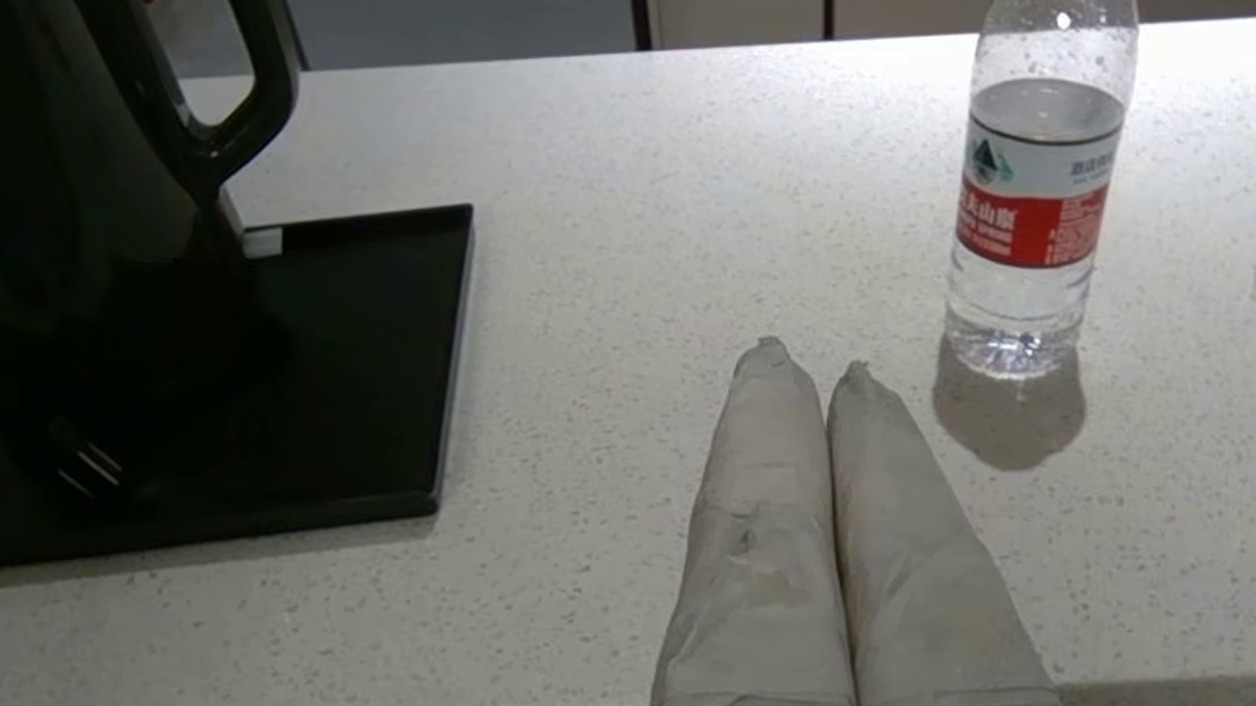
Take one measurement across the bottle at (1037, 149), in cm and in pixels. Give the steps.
Actual size ≈ 5.9 cm
Edge pixels: (965, 140), (1116, 159)
Size in the image = √((1116 - 965)² + (159 - 140)²) = 152 px
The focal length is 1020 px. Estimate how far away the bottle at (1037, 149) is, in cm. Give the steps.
Distance = focal length × actual size / size in the image = 1020 × 5.9 / 152 = 39.6 cm
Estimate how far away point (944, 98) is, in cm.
67.7
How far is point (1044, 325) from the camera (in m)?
0.442
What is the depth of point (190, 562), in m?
0.411
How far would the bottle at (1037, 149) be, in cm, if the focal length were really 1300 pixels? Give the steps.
Distance = focal length × actual size / size in the image = 1300 × 5.9 / 152 = 50.5 cm
